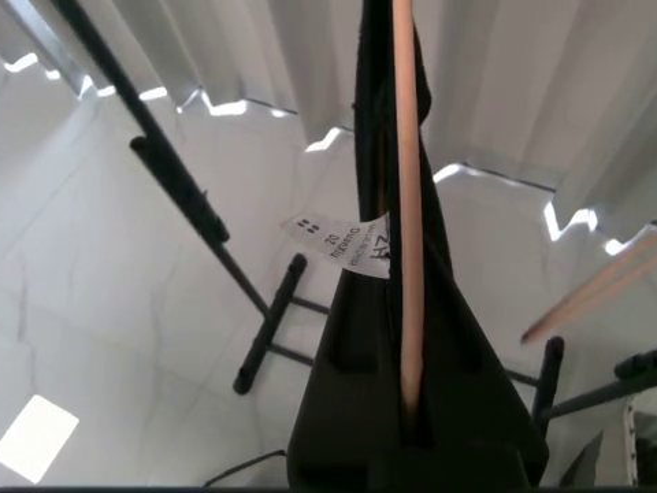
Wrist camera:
> Which of point (575, 134) and point (240, 133) is the camera farther from? Answer in a sentence.
Point (240, 133) is more distant.
> Which of point (576, 332) and point (147, 258) is the camera farther from? Answer in a sentence.
Point (147, 258) is more distant.
> dist point (240, 133) to point (96, 321)? Tell me briefly.
Looks like 2.4 ft.
